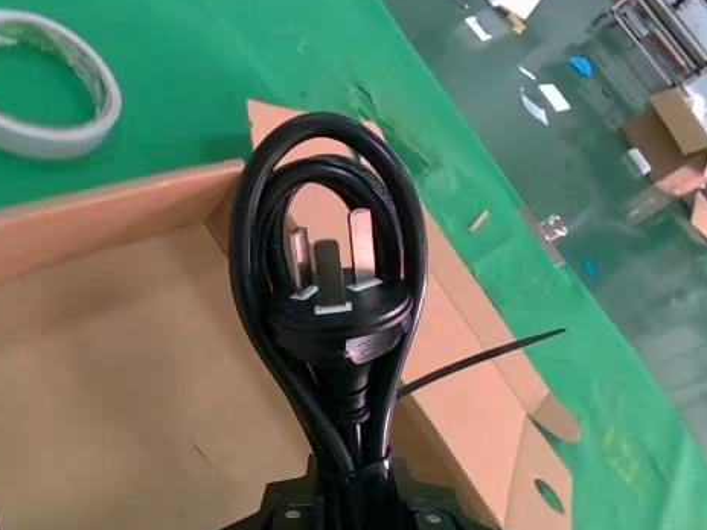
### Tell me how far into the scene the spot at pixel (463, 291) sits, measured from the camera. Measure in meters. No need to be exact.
0.49 meters.

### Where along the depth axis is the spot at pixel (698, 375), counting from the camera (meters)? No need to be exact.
3.22 meters.

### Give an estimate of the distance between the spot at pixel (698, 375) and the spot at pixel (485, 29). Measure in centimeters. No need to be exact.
231 centimeters.

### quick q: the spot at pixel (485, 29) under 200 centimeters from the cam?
No.

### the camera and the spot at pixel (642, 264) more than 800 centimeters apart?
No.

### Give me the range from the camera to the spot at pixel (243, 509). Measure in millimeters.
278 millimeters.

